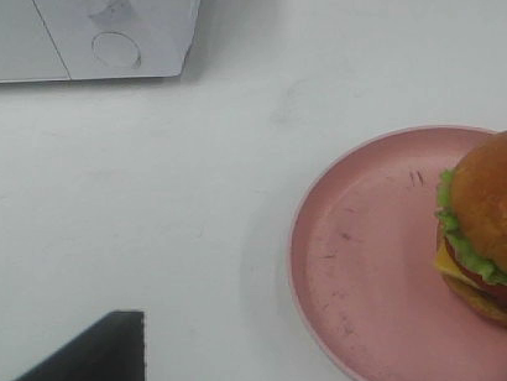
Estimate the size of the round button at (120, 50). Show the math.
True span ~ 3.6 cm
Opposite edges: (93, 50), (139, 50)
Apparent span = 139 - 93 = 46 px
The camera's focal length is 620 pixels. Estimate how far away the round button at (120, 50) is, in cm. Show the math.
Distance from the camera = focal length * true span / apparent span = 620 * 3.6 / 46 = 48.5 cm
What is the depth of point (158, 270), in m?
0.415
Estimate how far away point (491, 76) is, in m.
0.519
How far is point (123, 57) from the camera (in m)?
0.497
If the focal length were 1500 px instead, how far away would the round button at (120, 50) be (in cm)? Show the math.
Distance from the camera = focal length * true span / apparent span = 1500 * 3.6 / 46 = 117.4 cm
